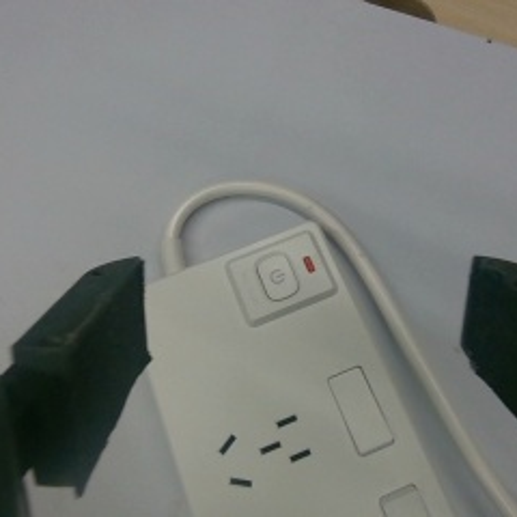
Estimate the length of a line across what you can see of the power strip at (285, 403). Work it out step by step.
Real span ~ 8.3 cm
Endpoints: (174, 446), (383, 367)
Span in pixels = sqrt((383 - 174)**2 + (446 - 367)**2) = 223 px
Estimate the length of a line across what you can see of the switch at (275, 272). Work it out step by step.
Real span ~ 1.8 cm
Endpoints: (268, 255), (286, 296)
Span in pixels = sqrt((286 - 268)**2 + (296 - 255)**2) = 45 px
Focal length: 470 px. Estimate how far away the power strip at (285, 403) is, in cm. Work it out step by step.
Distance = focal length * real span / span in pixels = 470 * 8.3 / 223 = 17.5 cm
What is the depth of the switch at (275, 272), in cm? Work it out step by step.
Distance = focal length * real span / span in pixels = 470 * 1.8 / 45 = 18.8 cm
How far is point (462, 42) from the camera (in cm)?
24.7
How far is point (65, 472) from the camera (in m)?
0.07
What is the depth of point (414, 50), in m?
0.25
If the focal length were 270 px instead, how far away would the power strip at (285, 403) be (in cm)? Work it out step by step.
Distance = focal length * real span / span in pixels = 270 * 8.3 / 223 = 10.0 cm
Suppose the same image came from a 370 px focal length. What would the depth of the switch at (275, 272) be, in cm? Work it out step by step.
Distance = focal length * real span / span in pixels = 370 * 1.8 / 45 = 14.8 cm
